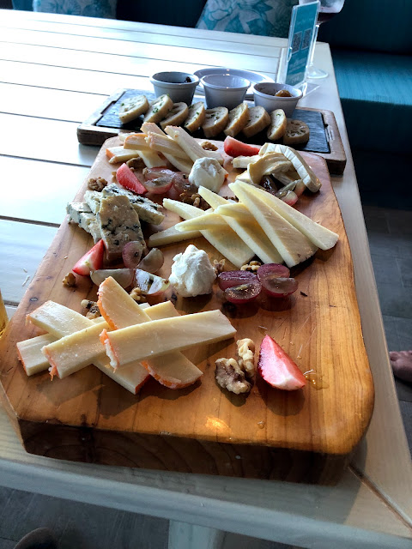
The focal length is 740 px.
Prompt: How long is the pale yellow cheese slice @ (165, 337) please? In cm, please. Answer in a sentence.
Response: At full length, the pale yellow cheese slice @ (165, 337) measures close to 8.5 centimetres.

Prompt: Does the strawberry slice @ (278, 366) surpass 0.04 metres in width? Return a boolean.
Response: false

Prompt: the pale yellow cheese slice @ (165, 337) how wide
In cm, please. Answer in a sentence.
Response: The width across the pale yellow cheese slice @ (165, 337) works out to 2.1 centimetres.

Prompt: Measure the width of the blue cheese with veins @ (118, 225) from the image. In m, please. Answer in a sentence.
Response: In reality, the blue cheese with veins @ (118, 225) is 0.033 metres wide.

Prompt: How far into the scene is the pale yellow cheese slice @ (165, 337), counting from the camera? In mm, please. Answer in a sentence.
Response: Seen from the camera, the pale yellow cheese slice @ (165, 337) lies at a depth of 500 millimetres.

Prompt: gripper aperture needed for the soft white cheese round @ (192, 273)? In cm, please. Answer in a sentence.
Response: The span of the soft white cheese round @ (192, 273) from edge to edge is 4.0 centimetres.

